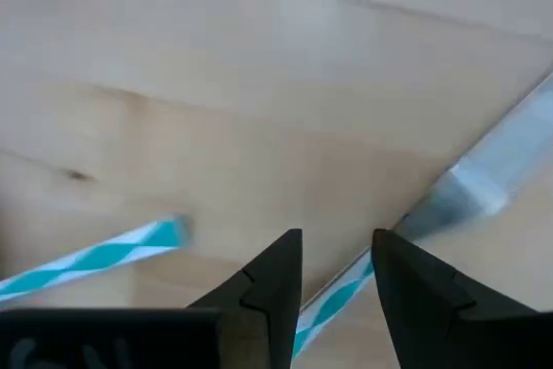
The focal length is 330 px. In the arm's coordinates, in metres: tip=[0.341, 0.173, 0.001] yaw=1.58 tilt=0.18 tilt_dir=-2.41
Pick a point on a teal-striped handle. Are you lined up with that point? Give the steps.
Teal-striped handle: pixel (336, 301)
Spot straight below the gripper: (343, 232)
Error right in the image ≈ -0.002 m
Error up in the image ≈ -0.026 m
Image right, in the arm's axes = (cos(yaw), sin(yaw)) = (cos(1.58), sin(1.58)) = (-0.009, 1.000)
Image up, in the arm's axes = (-sin(yaw), cos(yaw)) = (-1.000, -0.009)
Move = error right · image right + error up · image up = -0.002 · (-0.009, 1.000) + (-0.026) · (-1.000, -0.009) = (0.026, -0.002) m
Target = tip + move = (0.341, 0.173) + (0.026, -0.002) = (0.367, 0.171) m
Distance to move = √(0.026² + (-0.002)²) = 0.026 m
Lined up (within 0.02 m)? 0.026 ≥ 0.02, so no
